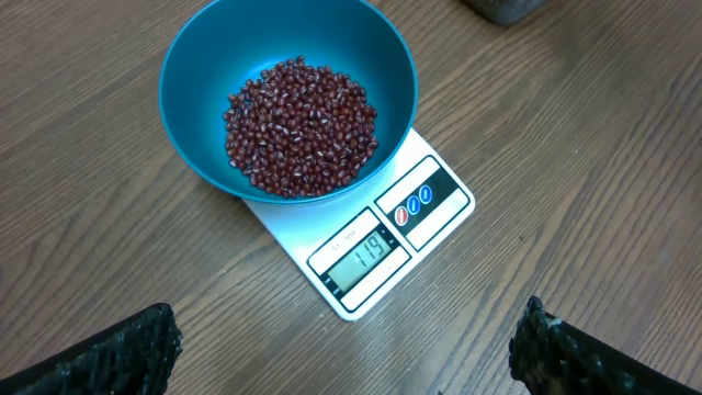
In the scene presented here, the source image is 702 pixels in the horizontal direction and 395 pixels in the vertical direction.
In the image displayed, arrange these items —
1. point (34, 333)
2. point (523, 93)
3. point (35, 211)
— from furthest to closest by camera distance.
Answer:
point (523, 93) > point (35, 211) > point (34, 333)

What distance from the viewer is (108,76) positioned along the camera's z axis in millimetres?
338

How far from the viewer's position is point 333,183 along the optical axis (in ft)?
0.886

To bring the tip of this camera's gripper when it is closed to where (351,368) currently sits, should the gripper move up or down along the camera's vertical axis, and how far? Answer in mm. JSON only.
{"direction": "down", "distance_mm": 99}

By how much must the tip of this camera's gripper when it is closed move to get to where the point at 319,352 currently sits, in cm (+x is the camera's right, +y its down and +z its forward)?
(-2.5, 8.7, 18.4)

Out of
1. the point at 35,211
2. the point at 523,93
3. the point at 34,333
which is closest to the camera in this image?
the point at 34,333

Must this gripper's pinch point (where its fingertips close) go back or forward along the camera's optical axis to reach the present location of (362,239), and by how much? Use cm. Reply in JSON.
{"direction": "forward", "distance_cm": 19.3}

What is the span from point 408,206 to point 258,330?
0.513 feet

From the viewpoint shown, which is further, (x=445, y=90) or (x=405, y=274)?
(x=445, y=90)

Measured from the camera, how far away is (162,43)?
1.155 feet

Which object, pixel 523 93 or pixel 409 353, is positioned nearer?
pixel 409 353

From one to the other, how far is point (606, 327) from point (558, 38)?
29.6 centimetres

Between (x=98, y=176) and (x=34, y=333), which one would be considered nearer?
(x=34, y=333)

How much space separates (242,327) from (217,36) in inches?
8.74

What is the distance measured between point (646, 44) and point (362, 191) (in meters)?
0.369

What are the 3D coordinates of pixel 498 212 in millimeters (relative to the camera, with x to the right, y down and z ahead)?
(132, 12, 322)

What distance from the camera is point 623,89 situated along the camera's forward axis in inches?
14.56

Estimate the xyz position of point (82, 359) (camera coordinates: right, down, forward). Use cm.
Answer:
(-4.9, 2.9, 6.4)

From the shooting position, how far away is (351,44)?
28.7 cm

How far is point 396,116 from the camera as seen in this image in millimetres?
266

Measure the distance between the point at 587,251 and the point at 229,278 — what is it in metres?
0.312

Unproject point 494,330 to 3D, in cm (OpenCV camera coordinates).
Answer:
(11.6, 10.9, 29.2)

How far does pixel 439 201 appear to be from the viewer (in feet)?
0.992

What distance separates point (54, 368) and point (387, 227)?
0.245 meters

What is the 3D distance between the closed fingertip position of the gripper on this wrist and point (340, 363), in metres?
0.206

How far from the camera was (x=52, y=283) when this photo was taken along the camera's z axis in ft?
0.923

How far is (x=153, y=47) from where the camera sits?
350mm
